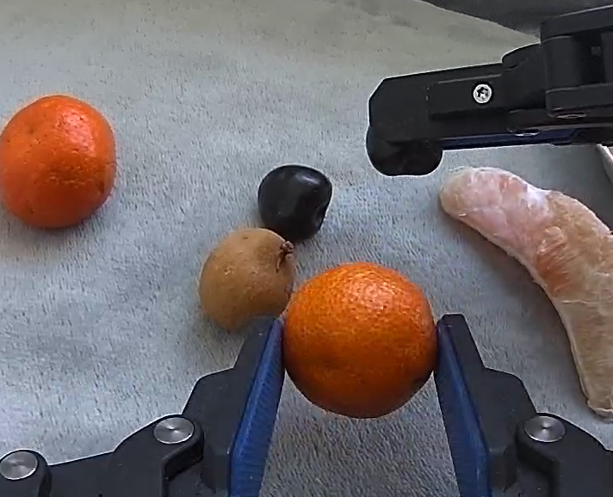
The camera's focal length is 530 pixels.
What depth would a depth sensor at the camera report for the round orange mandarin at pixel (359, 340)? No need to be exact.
about 109 mm
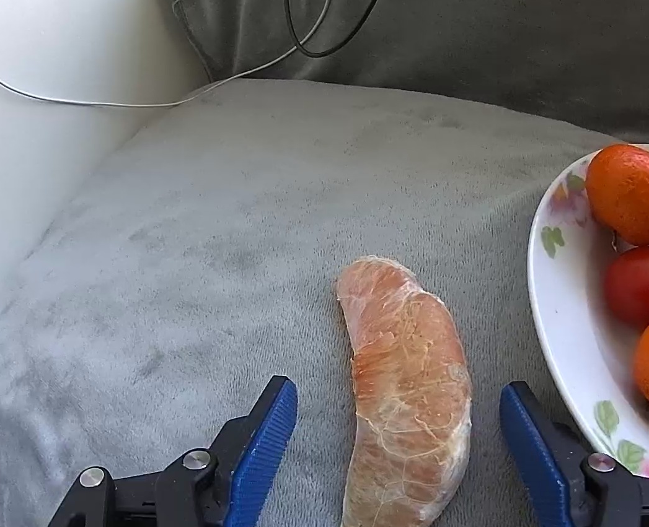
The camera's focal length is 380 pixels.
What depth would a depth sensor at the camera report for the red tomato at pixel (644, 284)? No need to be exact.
about 96 mm
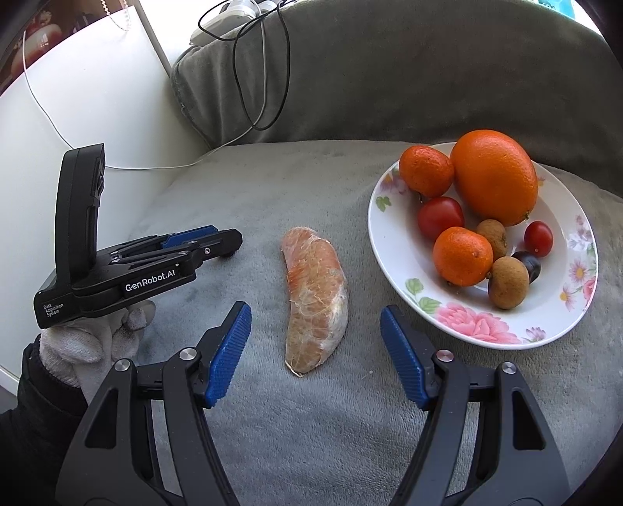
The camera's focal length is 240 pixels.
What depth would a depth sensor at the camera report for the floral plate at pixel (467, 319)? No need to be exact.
about 97 mm
